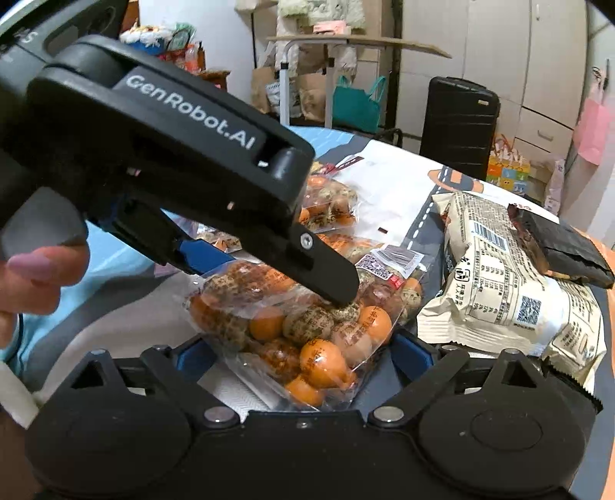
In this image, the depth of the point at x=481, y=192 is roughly 311 mm.
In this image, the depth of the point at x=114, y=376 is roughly 62 mm.
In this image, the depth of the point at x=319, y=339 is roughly 113 mm.
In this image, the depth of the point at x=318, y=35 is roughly 658 mm.
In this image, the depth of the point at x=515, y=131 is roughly 1084 mm.
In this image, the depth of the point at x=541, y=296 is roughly 120 mm.
